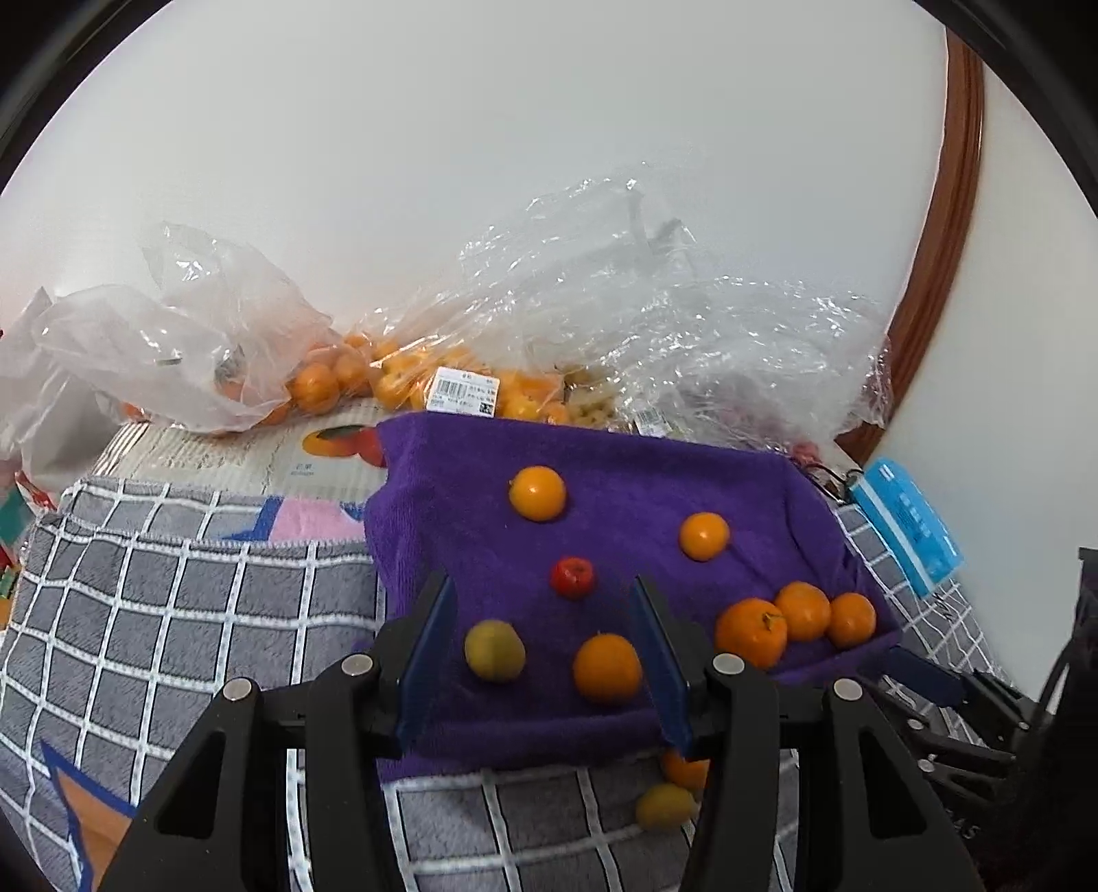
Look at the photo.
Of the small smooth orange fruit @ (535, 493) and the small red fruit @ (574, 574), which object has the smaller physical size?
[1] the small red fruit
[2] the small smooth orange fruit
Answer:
1
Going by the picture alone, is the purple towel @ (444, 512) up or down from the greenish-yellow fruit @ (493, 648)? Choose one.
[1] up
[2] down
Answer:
1
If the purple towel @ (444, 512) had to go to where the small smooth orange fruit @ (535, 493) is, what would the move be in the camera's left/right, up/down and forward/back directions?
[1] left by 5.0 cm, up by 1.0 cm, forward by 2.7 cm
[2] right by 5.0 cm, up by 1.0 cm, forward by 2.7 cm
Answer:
2
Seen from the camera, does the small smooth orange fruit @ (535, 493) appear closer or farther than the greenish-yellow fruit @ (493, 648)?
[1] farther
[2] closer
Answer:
1
